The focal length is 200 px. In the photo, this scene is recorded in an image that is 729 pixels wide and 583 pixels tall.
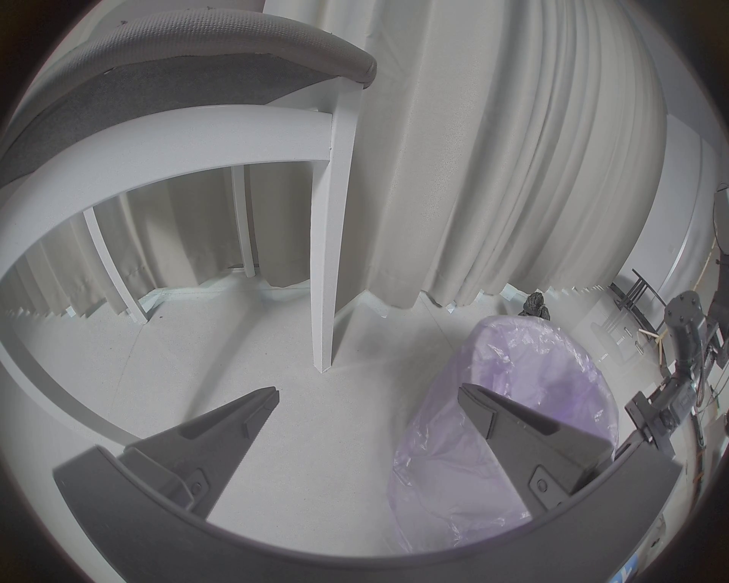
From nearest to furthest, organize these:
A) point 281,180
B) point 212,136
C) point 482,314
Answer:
point 212,136
point 281,180
point 482,314

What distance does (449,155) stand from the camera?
11.92 inches

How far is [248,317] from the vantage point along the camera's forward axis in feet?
1.438

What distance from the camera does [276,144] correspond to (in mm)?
104

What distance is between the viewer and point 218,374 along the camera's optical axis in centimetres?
31.5

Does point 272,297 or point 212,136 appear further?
point 272,297

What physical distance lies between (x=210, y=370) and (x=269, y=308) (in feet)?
0.682

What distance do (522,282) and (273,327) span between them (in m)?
0.935

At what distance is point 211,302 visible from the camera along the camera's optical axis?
1.465 ft

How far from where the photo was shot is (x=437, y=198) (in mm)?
355

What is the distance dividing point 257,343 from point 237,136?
403 mm

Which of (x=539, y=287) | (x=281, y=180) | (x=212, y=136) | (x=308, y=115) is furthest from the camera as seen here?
(x=539, y=287)

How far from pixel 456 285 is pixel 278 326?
0.474 m

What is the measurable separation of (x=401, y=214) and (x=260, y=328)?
0.410 m

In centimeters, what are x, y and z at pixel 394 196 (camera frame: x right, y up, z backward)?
(6.4, 20.7, -39.6)

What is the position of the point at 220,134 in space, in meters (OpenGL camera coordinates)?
(-0.081, 0.089, -0.076)

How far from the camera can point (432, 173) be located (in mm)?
335

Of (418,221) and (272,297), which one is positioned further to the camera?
(272,297)

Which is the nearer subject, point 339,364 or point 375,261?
point 339,364

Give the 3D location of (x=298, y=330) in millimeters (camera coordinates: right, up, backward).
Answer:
(-154, -89, -441)

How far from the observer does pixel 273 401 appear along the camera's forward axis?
0.279 feet

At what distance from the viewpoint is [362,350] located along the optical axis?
43.3 centimetres

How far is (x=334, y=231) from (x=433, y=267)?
1.370 ft
